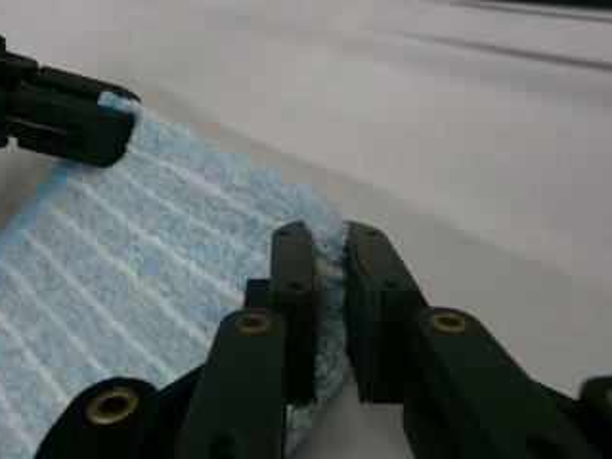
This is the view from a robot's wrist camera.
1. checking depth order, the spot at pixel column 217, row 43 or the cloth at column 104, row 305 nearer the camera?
cloth at column 104, row 305
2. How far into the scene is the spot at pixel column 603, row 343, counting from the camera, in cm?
10.1
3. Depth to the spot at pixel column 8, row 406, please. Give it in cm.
13.1
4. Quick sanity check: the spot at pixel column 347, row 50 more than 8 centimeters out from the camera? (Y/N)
Y
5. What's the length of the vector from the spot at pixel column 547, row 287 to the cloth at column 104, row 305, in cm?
14.2
